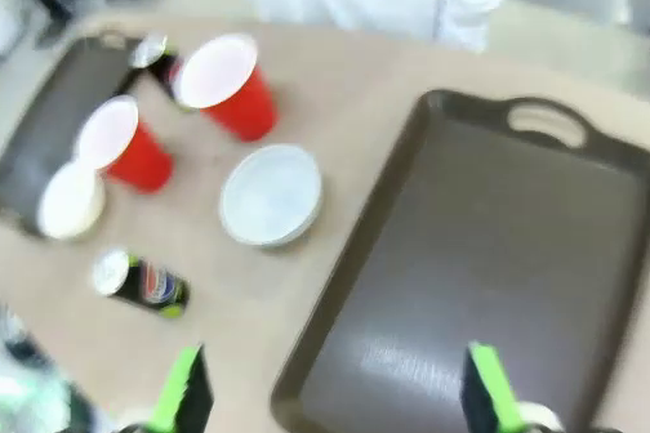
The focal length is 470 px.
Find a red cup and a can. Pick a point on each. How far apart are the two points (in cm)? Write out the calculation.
Red cup: at (218, 80), depth ≈ 50.2 cm
Can: at (124, 276), depth ≈ 43.0 cm
Offset across the image ≈ 22.7 cm
Depth offset = 50.2 − 43.0 = 7.2 cm
Straight-line distance = √(offset across the image² + depth offset²) = √(22.7² + 7.2²) = 23.8 cm
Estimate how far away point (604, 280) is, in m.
0.39
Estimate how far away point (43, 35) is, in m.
2.78
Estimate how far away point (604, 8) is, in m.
1.50
